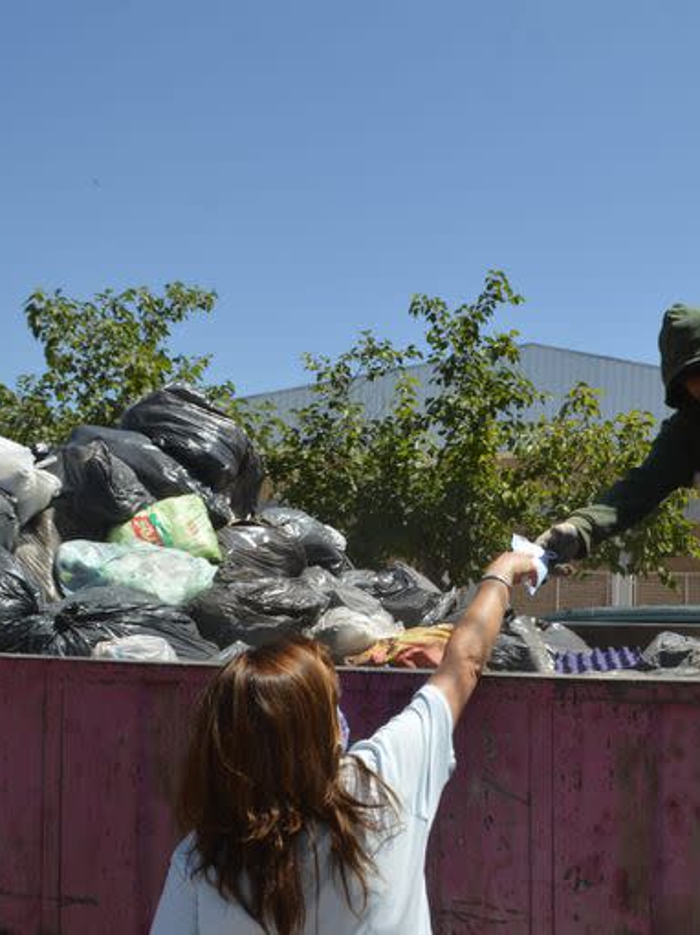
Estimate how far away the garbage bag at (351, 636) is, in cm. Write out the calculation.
Edges: (311, 629), (402, 630)
Physical span: about 33.2 cm
Span in the image = sqrt((402 - 311)^2 + (630 - 629)^2) = 91 px
Focal length: about 1290 px
Depth = focal length * physical span / span in the image = 1290 * 33.2 / 91 = 470.6 cm
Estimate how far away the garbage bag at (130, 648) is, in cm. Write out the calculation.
Edges: (91, 651), (177, 655)
Physical span: about 26.6 cm
Span in the image = sqrt((177 - 91)^2 + (655 - 651)^2) = 86 px
Depth = focal length * physical span / span in the image = 1290 * 26.6 / 86 = 399.0 cm
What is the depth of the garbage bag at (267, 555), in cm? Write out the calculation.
Edges: (222, 553), (305, 553)
Physical span: about 35.2 cm
Span in the image = 305 - 222 = 83 px
Depth = focal length * physical span / span in the image = 1290 * 35.2 / 83 = 547.1 cm
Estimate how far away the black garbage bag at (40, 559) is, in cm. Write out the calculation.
Edges: (50, 507), (48, 599)
Physical span: about 36.2 cm
Span in the image = sqrt((50 - 48)^2 + (599 - 507)^2) = 92 px
Depth = focal length * physical span / span in the image = 1290 * 36.2 / 92 = 507.6 cm
